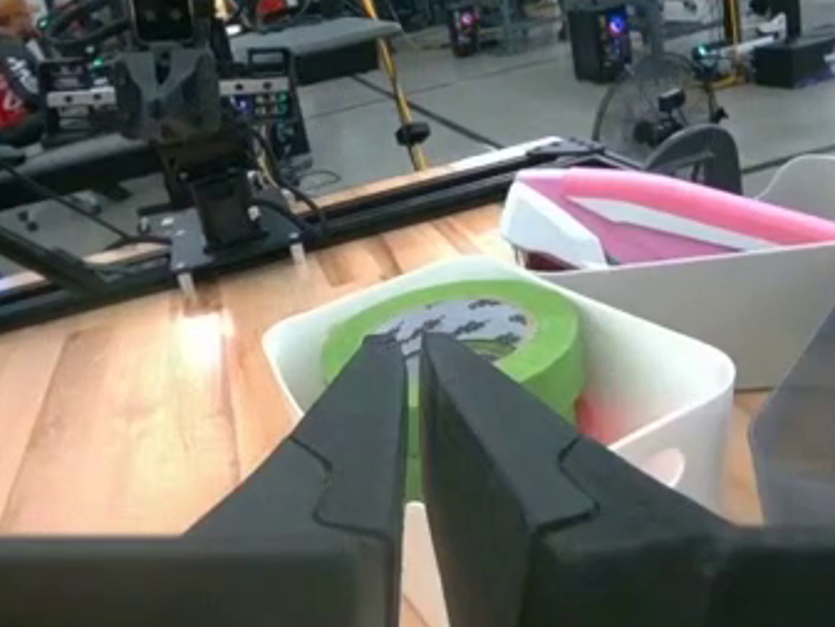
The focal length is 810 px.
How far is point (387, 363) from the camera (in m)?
0.09
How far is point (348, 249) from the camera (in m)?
0.76
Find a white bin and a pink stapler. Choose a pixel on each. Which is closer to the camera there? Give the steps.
White bin: at (657, 375), depth ~ 33.2 cm
Pink stapler: at (585, 216), depth ~ 43.4 cm
Depths: 33.2 < 43.4
Answer: white bin
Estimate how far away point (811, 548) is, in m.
0.04
